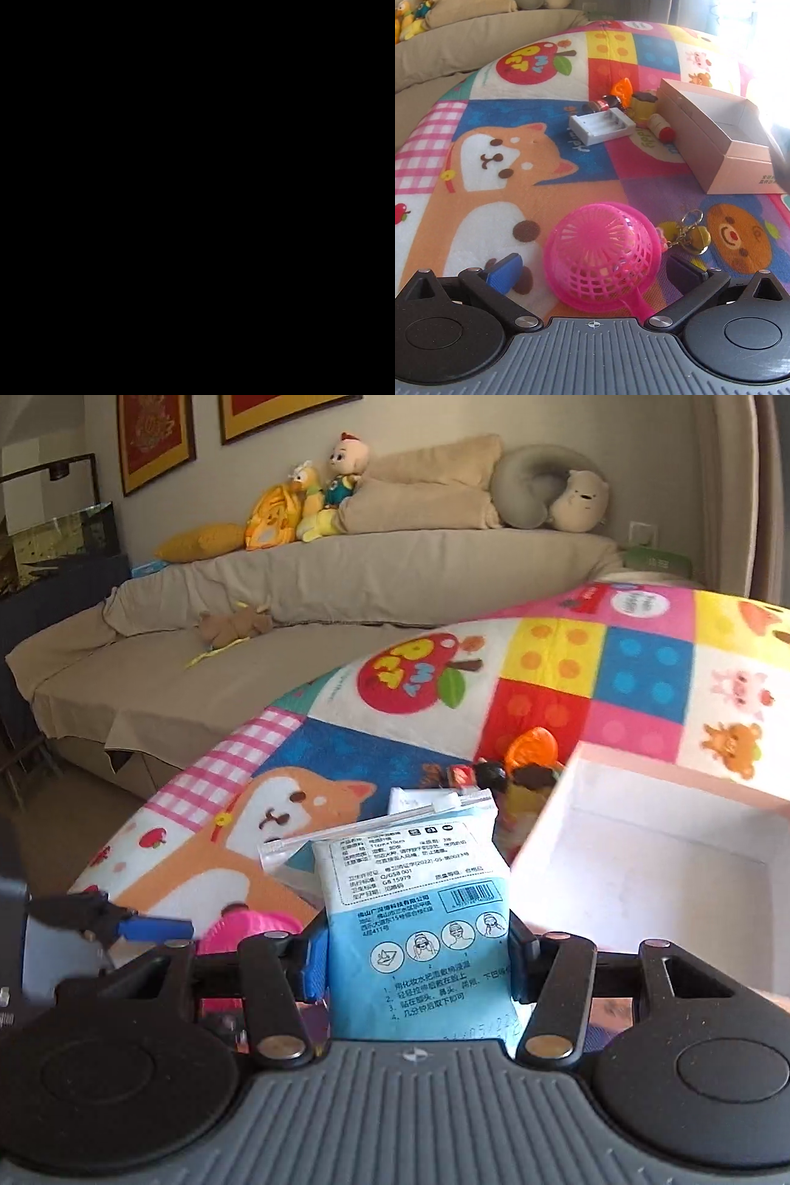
How far is the open pink box near (671, 868) to the beige sofa near (289, 596), in cm? No need to be exact. Spell it out.

One hundred thirty-two centimetres

What is the direct line distance between point (362, 743) and point (599, 936), in cm? No need to be exact. Spell it out.

Thirty centimetres

Does the open pink box near (671, 868) lie beyond 10 centimetres of the camera?

Yes

Depth comparison between the beige sofa near (289, 596) and point (206, 859): which is farther?

The beige sofa near (289, 596)

Can you estimate how far point (380, 685) is from point (217, 504), in cm? No need to be exact. Spell it out.

One hundred sixty-two centimetres

How far does point (380, 685) lie from the point of view of this shot, in cm? No need to be exact. Spell it out.

Forty-eight centimetres

